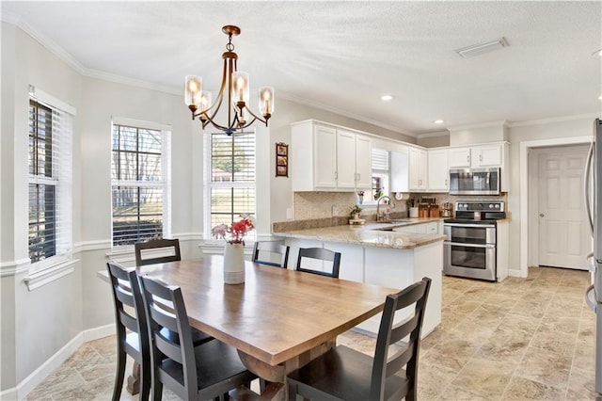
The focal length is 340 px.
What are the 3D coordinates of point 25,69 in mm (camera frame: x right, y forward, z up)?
(-1942, 2424, 926)

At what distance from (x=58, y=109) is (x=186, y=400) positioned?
2.62 m

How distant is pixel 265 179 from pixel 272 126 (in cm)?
60

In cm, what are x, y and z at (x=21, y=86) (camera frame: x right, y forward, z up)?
(-194, 238, 79)

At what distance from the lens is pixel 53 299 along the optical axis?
109 inches

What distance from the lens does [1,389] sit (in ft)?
7.39

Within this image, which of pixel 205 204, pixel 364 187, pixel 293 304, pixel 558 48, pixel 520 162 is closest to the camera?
pixel 293 304

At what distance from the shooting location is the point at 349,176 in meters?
4.39

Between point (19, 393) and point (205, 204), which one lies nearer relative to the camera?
point (19, 393)

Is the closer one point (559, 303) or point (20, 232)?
point (20, 232)

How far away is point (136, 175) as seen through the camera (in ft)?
11.7

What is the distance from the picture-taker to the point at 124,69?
316 cm

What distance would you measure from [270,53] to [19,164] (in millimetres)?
1988

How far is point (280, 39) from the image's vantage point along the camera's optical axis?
101 inches

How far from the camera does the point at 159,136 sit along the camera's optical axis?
368 centimetres

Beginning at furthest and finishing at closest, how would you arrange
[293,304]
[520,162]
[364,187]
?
[520,162] > [364,187] > [293,304]

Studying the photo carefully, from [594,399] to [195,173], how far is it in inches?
152

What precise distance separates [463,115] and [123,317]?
4969mm

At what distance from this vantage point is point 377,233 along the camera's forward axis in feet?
11.9

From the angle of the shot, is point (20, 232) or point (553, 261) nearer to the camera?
point (20, 232)

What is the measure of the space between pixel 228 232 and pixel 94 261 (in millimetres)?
1895

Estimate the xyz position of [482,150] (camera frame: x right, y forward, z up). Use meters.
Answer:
(2.95, 5.59, 0.82)

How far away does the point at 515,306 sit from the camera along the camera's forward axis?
4.10 metres
